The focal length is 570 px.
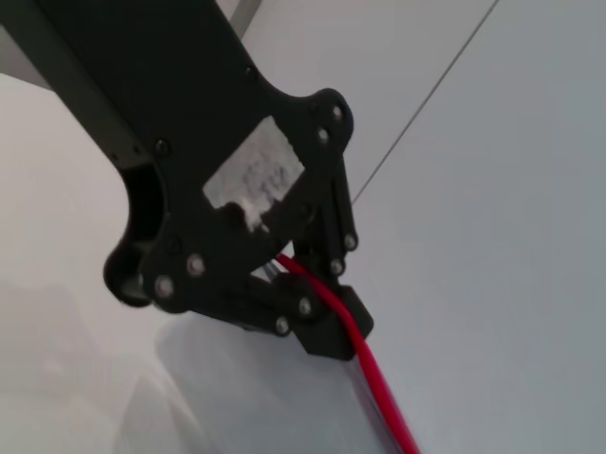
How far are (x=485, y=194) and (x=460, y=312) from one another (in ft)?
0.292

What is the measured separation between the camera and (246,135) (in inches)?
5.57

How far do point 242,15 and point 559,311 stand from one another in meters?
0.628

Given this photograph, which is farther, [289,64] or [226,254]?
[289,64]

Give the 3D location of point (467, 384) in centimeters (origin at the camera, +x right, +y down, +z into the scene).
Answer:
(11.0, 10.9, 40.1)

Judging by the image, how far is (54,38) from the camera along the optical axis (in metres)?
0.117

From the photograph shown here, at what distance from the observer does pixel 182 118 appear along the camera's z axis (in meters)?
0.131

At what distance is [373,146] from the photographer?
535 mm

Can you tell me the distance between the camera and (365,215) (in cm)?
52.5

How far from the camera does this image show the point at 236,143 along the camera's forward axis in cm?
14.0

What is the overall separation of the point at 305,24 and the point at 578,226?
431 mm

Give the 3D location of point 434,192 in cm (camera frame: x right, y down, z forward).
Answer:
(10.1, -2.9, 46.5)

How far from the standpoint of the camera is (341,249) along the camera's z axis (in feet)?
0.552

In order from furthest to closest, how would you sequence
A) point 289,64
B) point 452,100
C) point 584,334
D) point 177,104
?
1. point 289,64
2. point 452,100
3. point 584,334
4. point 177,104

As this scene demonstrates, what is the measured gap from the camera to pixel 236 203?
5.49 inches

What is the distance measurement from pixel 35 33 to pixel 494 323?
13.67 inches

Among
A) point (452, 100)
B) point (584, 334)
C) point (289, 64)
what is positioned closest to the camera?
point (584, 334)

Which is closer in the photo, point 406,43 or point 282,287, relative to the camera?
point 282,287

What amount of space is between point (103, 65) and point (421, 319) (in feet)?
1.202

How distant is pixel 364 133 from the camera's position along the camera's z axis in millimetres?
551

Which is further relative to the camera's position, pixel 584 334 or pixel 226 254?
pixel 584 334

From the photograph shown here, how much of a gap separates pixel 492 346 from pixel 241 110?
12.18 inches

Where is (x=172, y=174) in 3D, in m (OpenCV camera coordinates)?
(-0.031, -0.012, 0.130)
